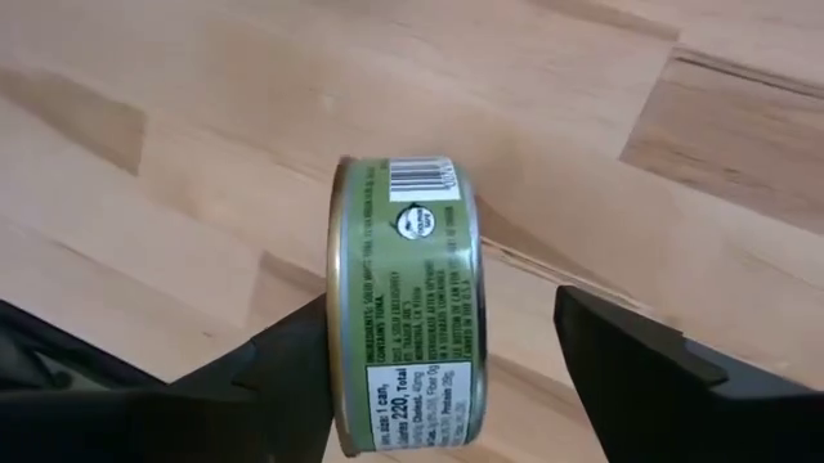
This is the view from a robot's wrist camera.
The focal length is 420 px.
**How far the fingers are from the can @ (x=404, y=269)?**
2.9 centimetres

